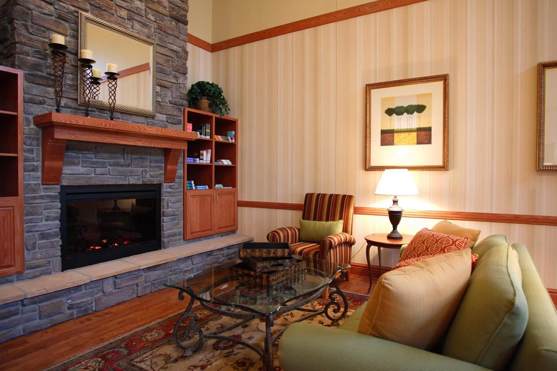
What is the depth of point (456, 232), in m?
2.520
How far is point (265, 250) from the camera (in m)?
2.416
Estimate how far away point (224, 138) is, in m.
4.836
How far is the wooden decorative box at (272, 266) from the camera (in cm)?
234.0
